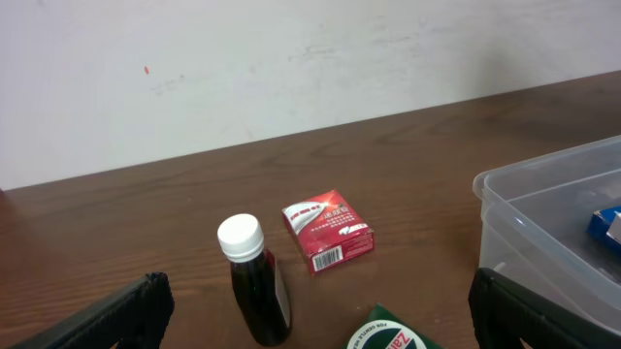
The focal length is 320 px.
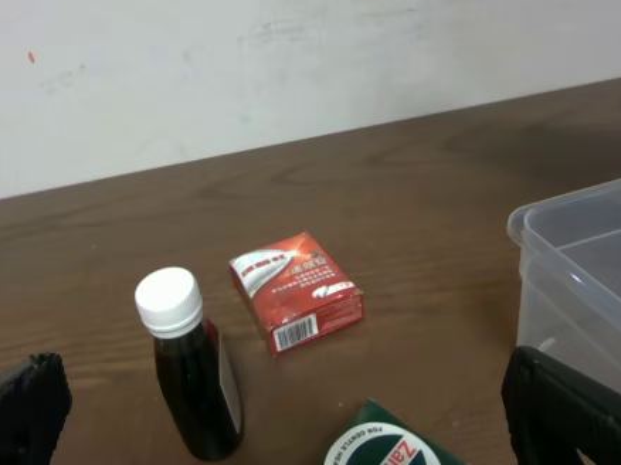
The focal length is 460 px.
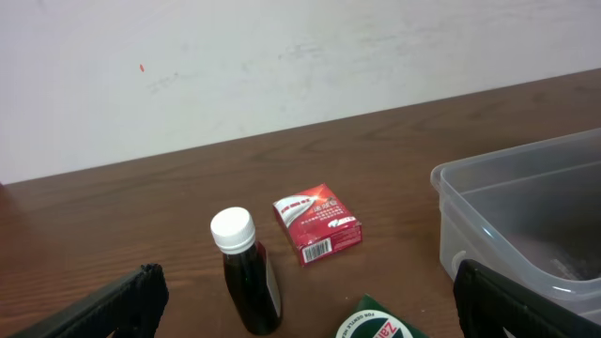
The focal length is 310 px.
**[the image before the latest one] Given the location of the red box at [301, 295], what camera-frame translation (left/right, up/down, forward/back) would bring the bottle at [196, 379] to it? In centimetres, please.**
5.8 cm right, 2.7 cm up and 8.5 cm forward

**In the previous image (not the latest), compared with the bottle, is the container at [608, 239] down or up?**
up

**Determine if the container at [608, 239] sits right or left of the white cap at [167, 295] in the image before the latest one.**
right

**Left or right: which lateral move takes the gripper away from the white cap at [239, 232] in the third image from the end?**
right

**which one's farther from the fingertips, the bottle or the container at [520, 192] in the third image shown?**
the container

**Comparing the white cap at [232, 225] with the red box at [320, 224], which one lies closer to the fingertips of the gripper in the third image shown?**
the white cap

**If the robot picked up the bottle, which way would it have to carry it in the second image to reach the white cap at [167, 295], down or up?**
up

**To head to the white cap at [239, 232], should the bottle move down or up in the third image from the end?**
up

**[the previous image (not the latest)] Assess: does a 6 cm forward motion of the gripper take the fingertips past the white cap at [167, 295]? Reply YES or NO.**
NO

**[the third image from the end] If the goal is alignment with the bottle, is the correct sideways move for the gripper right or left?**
left

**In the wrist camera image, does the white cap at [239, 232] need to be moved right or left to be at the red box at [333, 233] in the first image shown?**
right

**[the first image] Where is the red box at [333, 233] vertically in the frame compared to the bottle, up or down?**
up

